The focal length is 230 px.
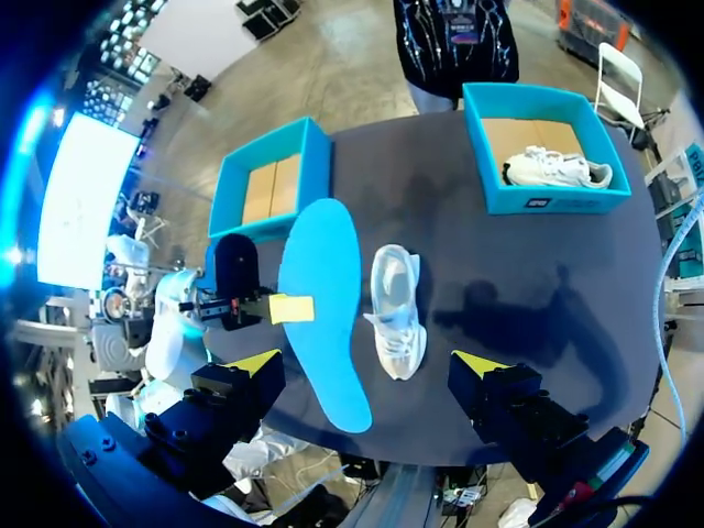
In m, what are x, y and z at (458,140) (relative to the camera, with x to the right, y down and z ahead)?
(0.239, -0.344, 0.509)

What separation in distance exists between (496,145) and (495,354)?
51.3 centimetres

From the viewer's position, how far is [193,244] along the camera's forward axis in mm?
2141

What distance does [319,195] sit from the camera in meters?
0.562

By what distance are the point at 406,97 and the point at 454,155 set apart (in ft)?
4.608

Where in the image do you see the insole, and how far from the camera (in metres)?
(325, 309), 0.197 metres

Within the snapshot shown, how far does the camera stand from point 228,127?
7.264 ft

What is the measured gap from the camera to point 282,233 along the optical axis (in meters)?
0.603

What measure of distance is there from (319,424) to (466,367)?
25.41 inches

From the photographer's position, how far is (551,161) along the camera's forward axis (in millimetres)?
338

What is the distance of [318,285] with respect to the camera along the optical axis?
20.0cm

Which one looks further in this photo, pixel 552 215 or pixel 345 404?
pixel 552 215

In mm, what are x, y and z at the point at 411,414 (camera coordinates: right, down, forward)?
(108, 349, 479)

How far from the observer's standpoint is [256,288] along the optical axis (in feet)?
0.855

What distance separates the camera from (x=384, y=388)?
0.510m

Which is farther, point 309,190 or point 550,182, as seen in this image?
point 309,190

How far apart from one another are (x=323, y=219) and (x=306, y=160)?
1.258 feet

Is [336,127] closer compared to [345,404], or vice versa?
[345,404]
